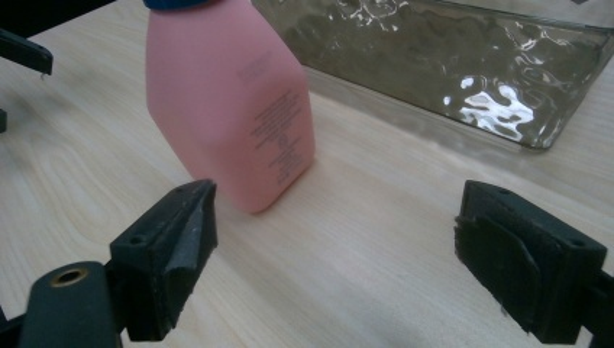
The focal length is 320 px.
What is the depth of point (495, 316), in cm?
13.9
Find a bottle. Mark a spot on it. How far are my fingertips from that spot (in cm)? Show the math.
Where the fingertips would meet: pixel (331, 192), depth ≈ 11.2 cm
Bottle: pixel (229, 106), depth ≈ 13.4 cm
Ahead = object depth - fingertip depth = 13.4 - 11.2 = 2.2 cm
Right of the fingertips ≈ -4.2 cm
Down from the fingertips ≈ -3.5 cm
Total distance = √(ahead² + right² + down²) = √(2.2² + (-4.2)² + (-3.5)²) = 5.9 cm
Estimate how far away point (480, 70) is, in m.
0.182
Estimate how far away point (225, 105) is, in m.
0.133
